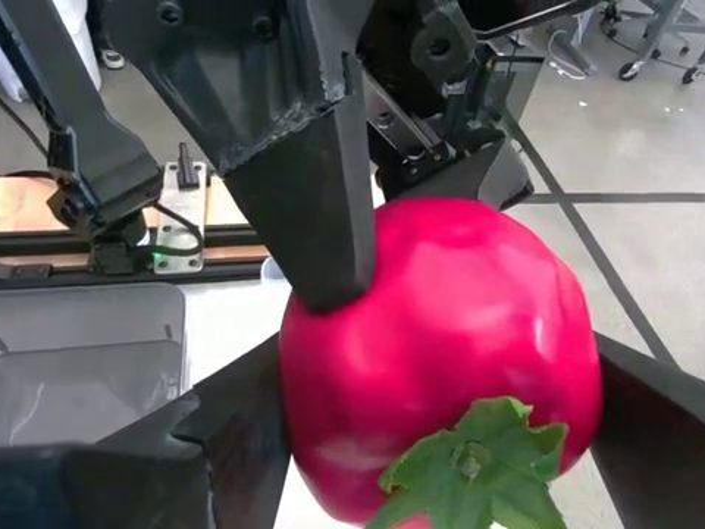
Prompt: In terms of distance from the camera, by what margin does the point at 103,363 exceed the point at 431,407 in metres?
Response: 0.393 meters

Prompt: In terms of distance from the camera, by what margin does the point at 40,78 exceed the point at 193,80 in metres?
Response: 0.293 meters

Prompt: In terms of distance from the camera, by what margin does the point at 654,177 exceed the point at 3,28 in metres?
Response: 2.039 meters

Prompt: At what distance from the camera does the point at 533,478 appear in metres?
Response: 0.072 meters

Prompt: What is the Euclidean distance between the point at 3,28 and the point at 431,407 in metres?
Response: 0.434 meters

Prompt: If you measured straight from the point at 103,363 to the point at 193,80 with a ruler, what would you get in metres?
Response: 0.449 meters

